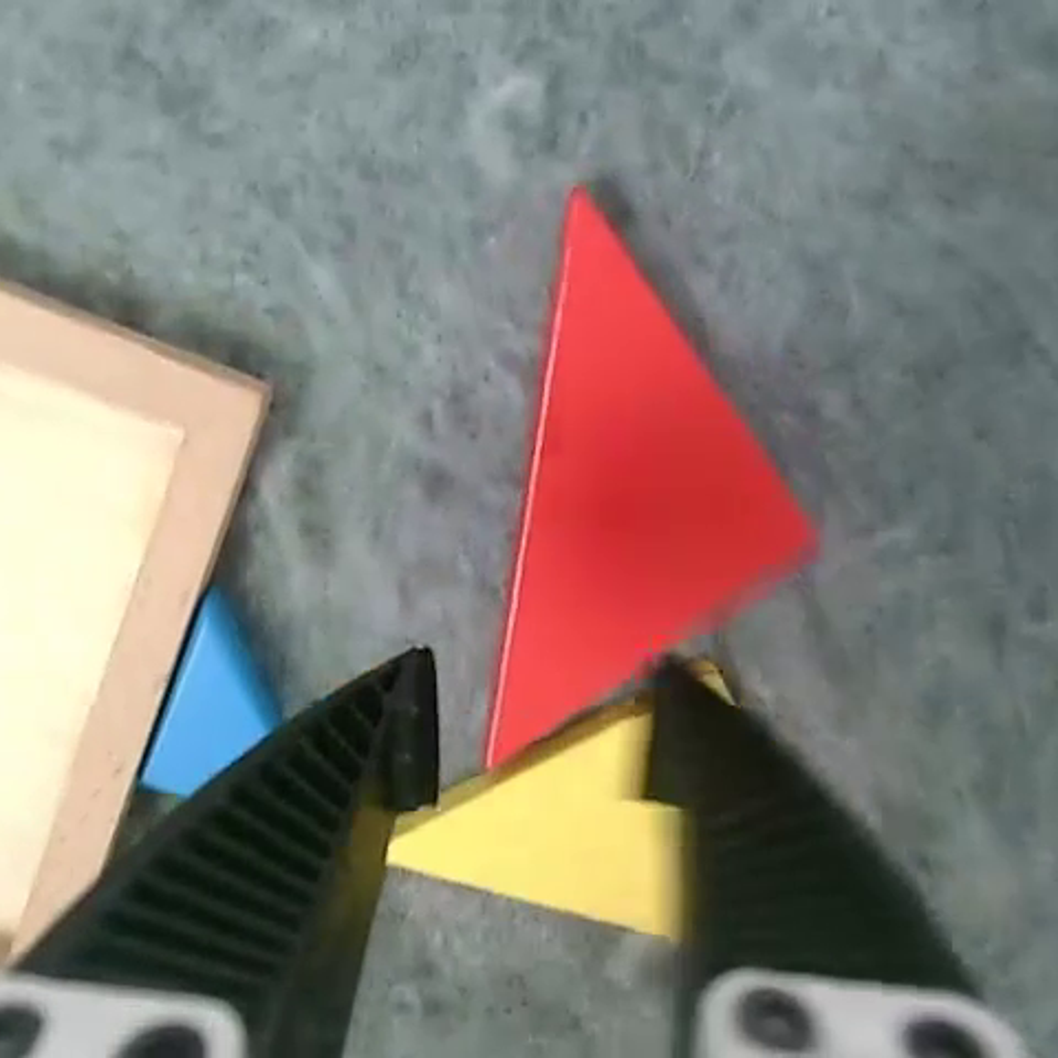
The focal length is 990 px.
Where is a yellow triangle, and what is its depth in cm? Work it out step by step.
Position in the image: (549, 827)
Edges: (532, 902), (579, 723)
Span in the image = sqrt((579 - 532)^2 + (902 - 723)^2) = 185 px
Real span: about 3.4 cm
Depth = focal length * real span / span in the image = 990 * 3.4 / 185 = 18.2 cm
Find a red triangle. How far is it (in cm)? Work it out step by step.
Position in the image: (638, 488)
Edges: (530, 476), (809, 518)
Span in the image = sqrt((809 - 530)^2 + (518 - 476)^2) = 282 px
Real span: about 4.8 cm
Depth = focal length * real span / span in the image = 990 * 4.8 / 282 = 16.9 cm
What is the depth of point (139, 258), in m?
0.156
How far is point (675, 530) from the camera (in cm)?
16.7
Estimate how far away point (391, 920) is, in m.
0.185
